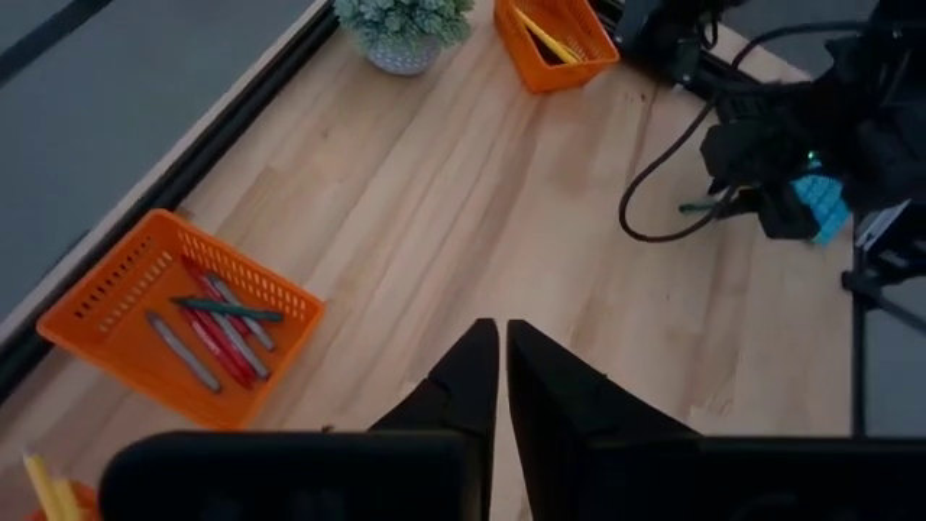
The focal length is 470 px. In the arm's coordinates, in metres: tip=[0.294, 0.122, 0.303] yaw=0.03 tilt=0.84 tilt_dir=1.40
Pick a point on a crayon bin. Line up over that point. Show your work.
Crayon bin: pixel (94, 323)
Going straight down, the gripper lands at: (396, 457)
Offset right in the picture ≈ -0.235 m
Offset up in the picture ≈ 0.086 m
Picture right, in the arm's axes = (cos(yaw), sin(yaw)) = (cos(0.03), sin(0.03)) = (1.000, 0.030)
Picture up, in the arm's axes = (-sin(yaw), cos(yaw)) = (-0.030, 1.000)
Move = offset right · picture right + offset up · picture up = -0.235 · (1.000, 0.030) + 0.086 · (-0.030, 1.000) = (-0.238, 0.079) m
New position = tip + move = (0.294, 0.122) + (-0.238, 0.079) = (0.056, 0.201) m
Distance to move = √((-0.238)² + 0.079²) = 0.251 m
Lined up before moving (within 0.02 m)? 0.251 ≥ 0.02, so no
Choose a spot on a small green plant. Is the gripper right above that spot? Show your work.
Small green plant: pixel (394, 23)
Going straight down, the gripper lands at: (396, 457)
Offset right in the picture ≈ -0.037 m
Offset up in the picture ≈ 0.380 m
Picture right, in the arm's axes = (cos(yaw), sin(yaw)) = (cos(0.03), sin(0.03)) = (1.000, 0.030)
Picture up, in the arm's axes = (-sin(yaw), cos(yaw)) = (-0.030, 1.000)
Move = offset right · picture right + offset up · picture up = -0.037 · (1.000, 0.030) + 0.380 · (-0.030, 1.000) = (-0.048, 0.379) m
New position = tip + move = (0.294, 0.122) + (-0.048, 0.379) = (0.246, 0.501) m
Distance to move = √((-0.048)² + 0.379²) = 0.382 m
Lined up (within 0.02 m)? 0.382 ≥ 0.02, so no
